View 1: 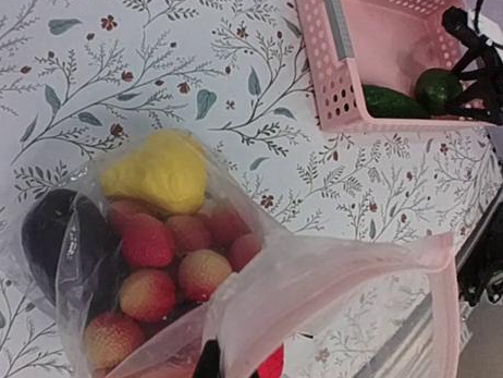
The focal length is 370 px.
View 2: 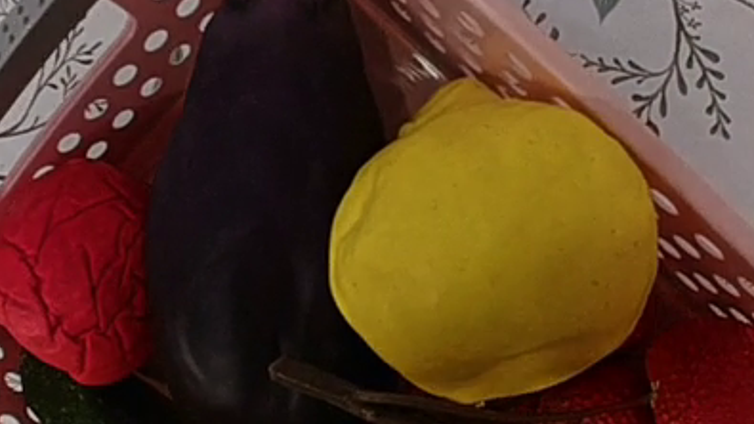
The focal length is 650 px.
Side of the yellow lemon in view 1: left.
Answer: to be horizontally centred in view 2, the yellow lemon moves left.
